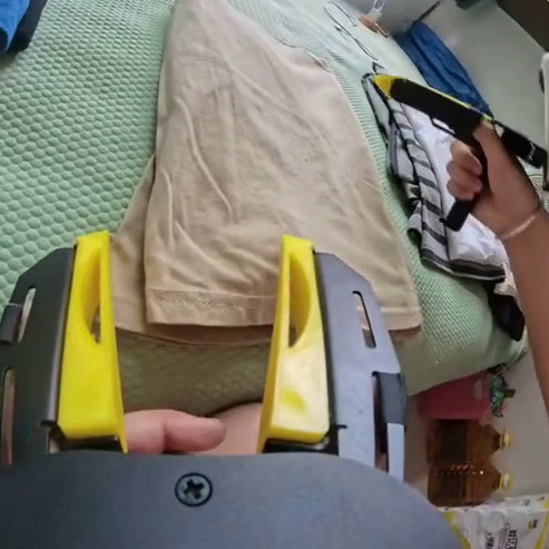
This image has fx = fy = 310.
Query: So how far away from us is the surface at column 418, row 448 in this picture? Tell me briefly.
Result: 156.8cm.
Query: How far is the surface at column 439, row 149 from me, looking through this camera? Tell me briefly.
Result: Around 63.7cm.
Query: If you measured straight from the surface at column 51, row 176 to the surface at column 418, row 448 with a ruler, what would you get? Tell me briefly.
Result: Around 201.0cm, point to point.
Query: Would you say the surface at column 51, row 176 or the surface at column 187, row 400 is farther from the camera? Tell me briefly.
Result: The surface at column 187, row 400, by depth.
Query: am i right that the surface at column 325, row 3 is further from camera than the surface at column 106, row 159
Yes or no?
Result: Yes
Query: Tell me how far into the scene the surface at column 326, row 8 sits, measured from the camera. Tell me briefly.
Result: Looks like 103.5cm.
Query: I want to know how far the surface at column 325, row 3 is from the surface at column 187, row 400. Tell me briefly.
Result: Looks like 159.0cm.
